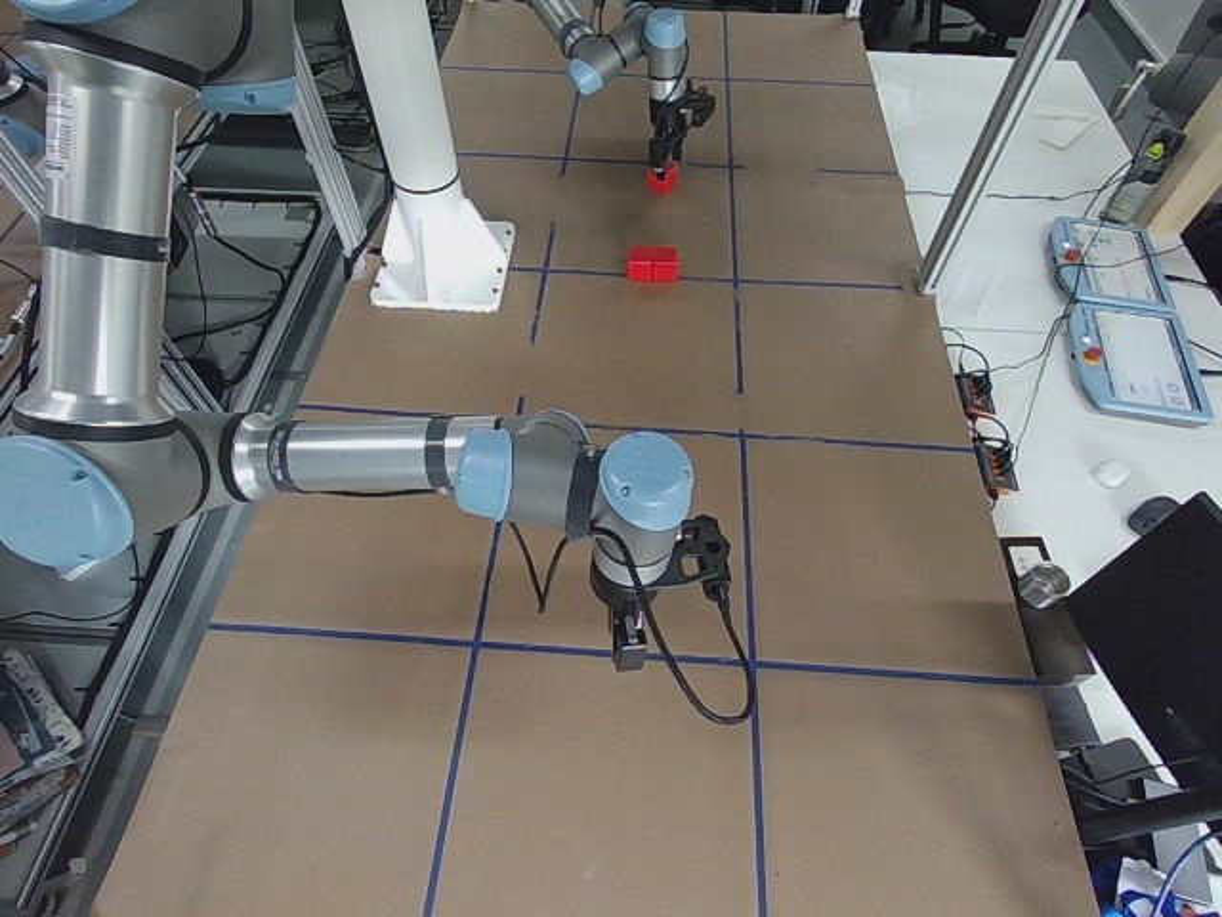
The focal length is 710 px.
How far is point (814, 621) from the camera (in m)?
1.04
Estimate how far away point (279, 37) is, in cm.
65.7
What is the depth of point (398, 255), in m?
1.47
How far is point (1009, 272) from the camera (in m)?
1.64
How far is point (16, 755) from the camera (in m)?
1.48
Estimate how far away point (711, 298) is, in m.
1.44
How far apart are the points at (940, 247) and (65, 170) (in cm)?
134.7
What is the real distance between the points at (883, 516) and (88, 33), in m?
1.11
